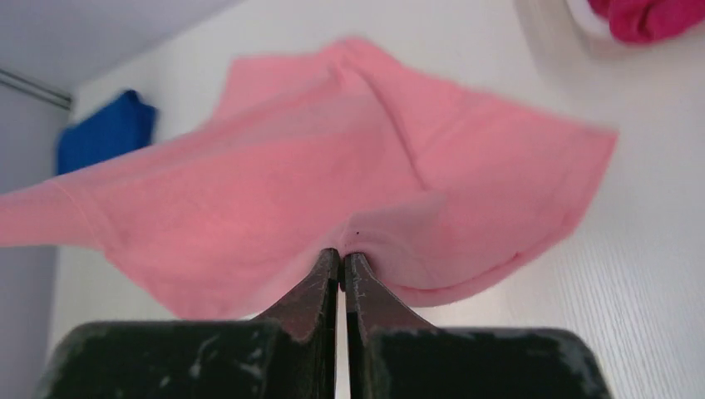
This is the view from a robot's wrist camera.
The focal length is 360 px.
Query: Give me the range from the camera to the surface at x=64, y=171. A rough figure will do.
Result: 0.72 metres
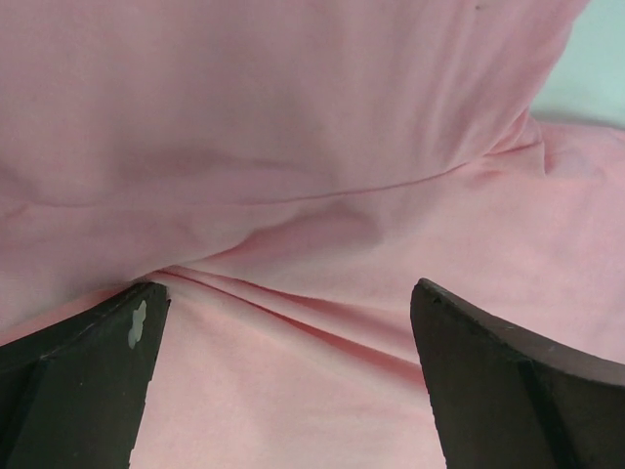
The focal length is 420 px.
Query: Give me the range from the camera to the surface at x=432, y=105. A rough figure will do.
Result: 0.16 metres
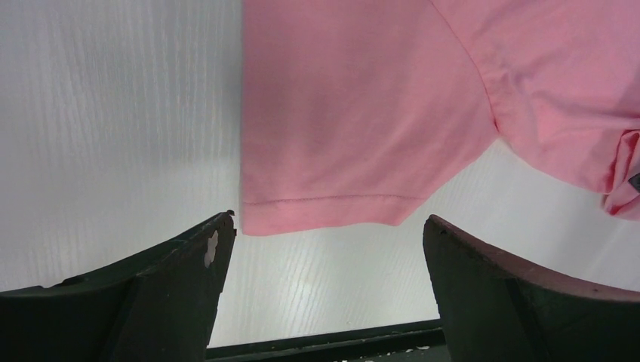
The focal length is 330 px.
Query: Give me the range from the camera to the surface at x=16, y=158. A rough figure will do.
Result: 0.15 metres
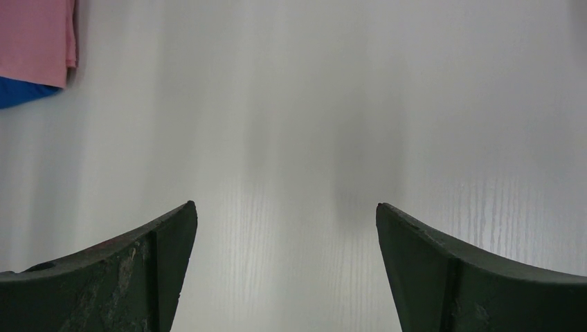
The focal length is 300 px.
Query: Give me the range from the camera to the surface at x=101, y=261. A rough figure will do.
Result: 0.08 metres
